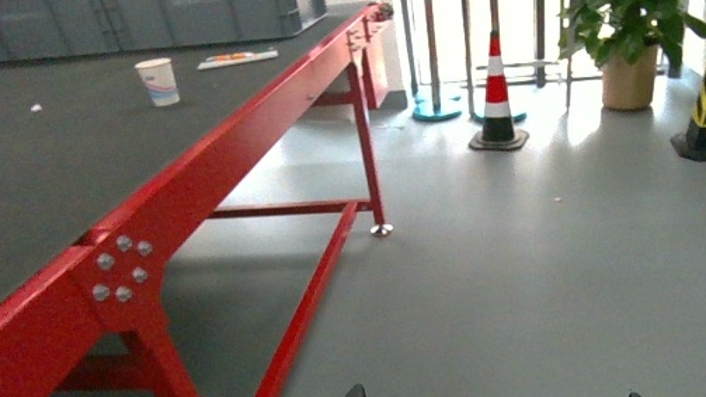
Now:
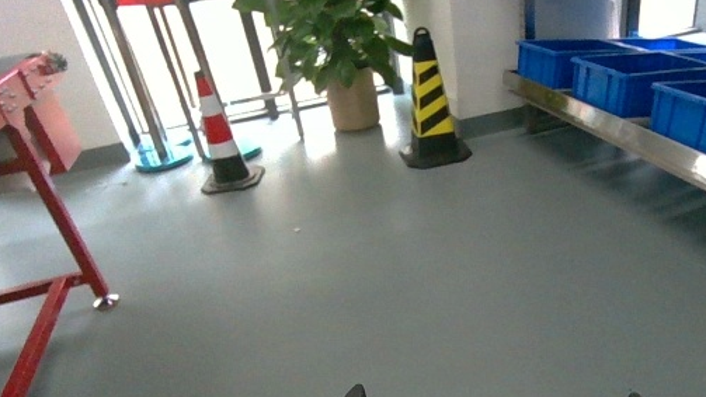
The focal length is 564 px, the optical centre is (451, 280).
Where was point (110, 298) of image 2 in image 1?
[385, 227]
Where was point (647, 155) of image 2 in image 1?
out of view
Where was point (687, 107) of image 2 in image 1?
out of view
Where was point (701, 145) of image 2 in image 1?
out of view
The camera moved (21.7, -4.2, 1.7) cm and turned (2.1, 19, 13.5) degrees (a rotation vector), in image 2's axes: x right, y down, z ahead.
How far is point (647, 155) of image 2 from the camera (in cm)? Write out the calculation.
In image 1: out of view, so can't triangulate
Estimated depth ~ 195.9 cm
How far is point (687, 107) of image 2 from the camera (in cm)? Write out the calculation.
In image 1: out of view, so can't triangulate
Estimated depth ~ 179.0 cm
